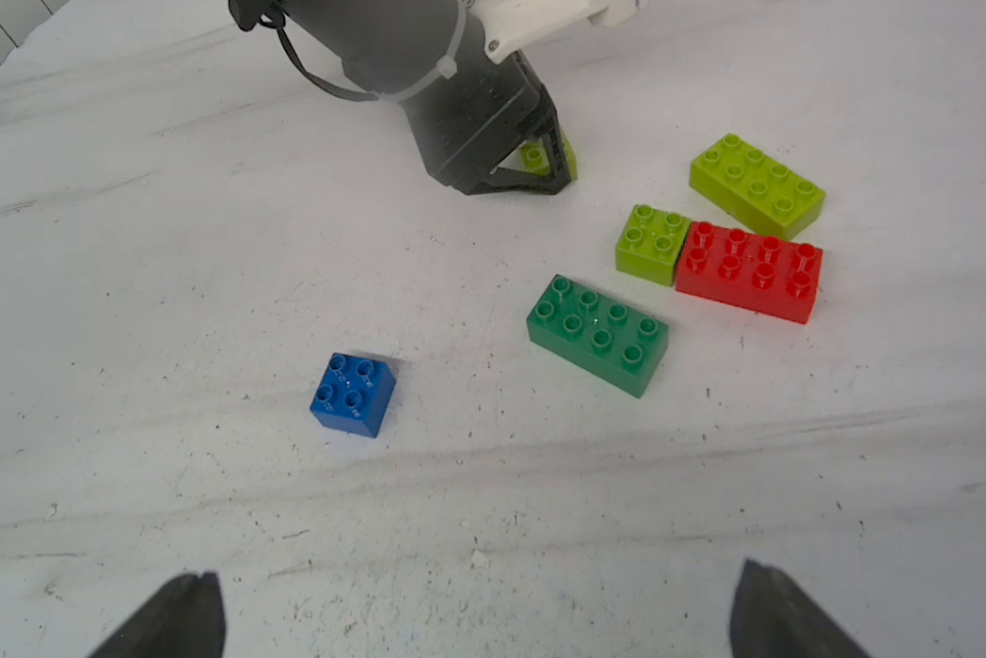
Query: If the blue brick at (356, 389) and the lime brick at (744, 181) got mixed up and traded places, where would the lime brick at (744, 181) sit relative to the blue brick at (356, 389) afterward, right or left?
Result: Left
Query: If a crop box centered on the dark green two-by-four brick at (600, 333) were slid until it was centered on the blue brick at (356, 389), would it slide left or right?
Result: Left
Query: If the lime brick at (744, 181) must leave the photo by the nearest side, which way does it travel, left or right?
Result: Right
